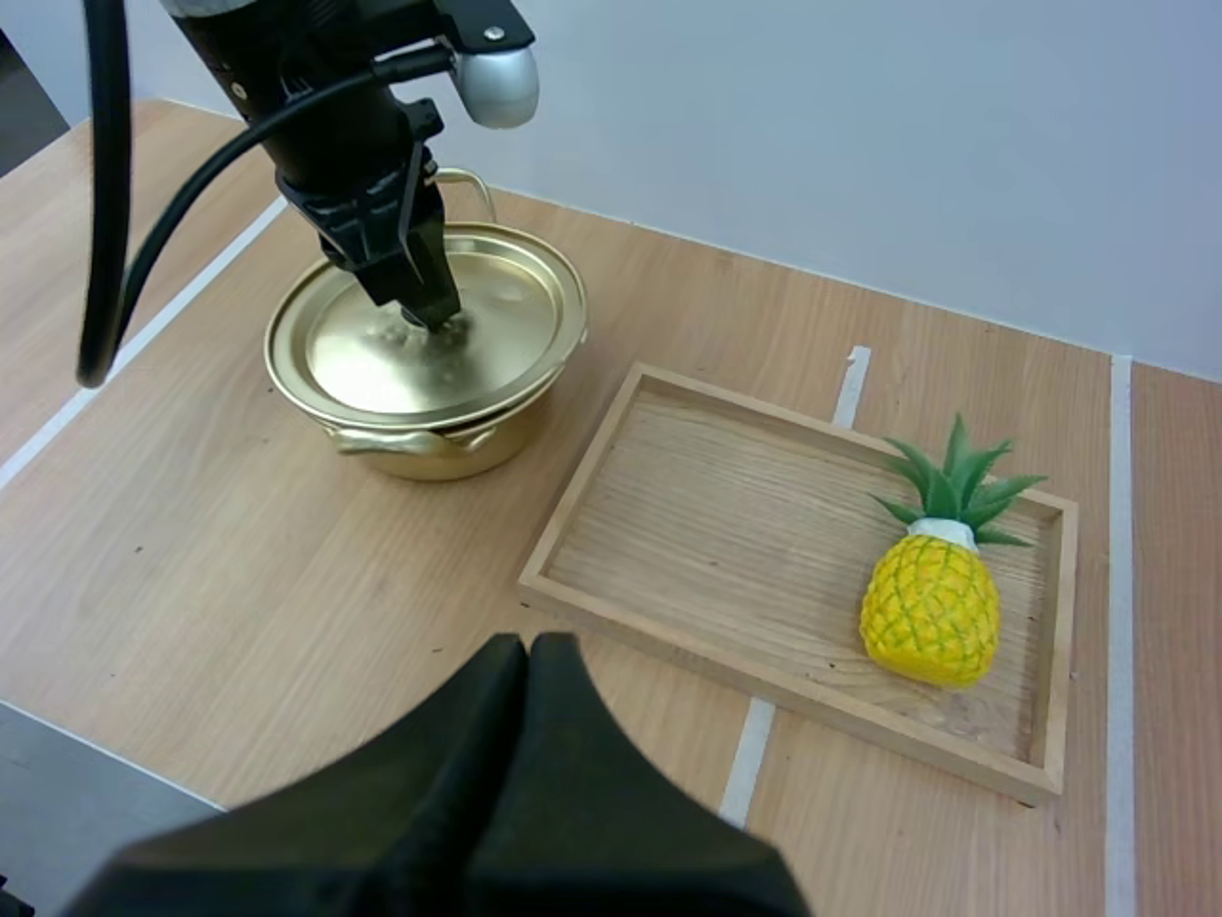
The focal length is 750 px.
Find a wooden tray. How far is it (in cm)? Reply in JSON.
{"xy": [715, 535], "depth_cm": 40.5}
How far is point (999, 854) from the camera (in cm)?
32.6
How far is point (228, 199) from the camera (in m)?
0.574
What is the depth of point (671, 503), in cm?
41.6
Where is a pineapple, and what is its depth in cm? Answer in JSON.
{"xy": [930, 610], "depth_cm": 32.3}
